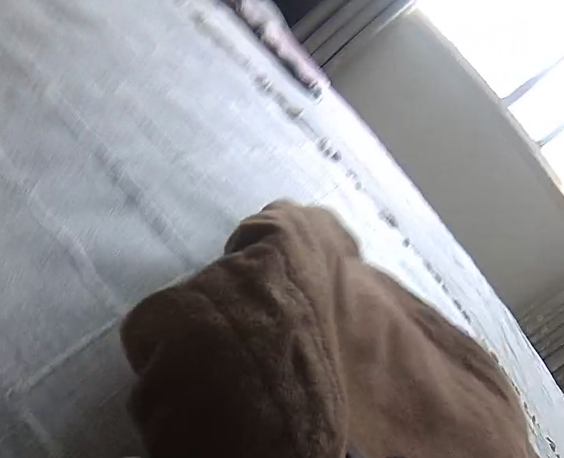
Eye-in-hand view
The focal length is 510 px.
**How far back from the lens is pixel (36,25) (inches)? Roughly is fine. Tell me briefly.**
It's about 12in away.

**What's nearer the camera in this picture, pixel (86,444) or pixel (505,180)? Tell me briefly.**
Going with pixel (86,444).

**What's the distance from my viewpoint to pixel (248,368) (inches)? Roughly is fine. Tell me briefly.**
Close to 4in.

**Tell me: pixel (299,165) or pixel (321,70), which is nearer the camera? Tell me briefly.**
Pixel (299,165), I think.

**Depth reading at pixel (369,376) (inches)? Roughly is fine. Tell me briefly.**
Its depth is about 10in.

**How far is pixel (321,70) from pixel (369,376) (inches)? Roughly is fine. Tell me briefly.**
87in or so.

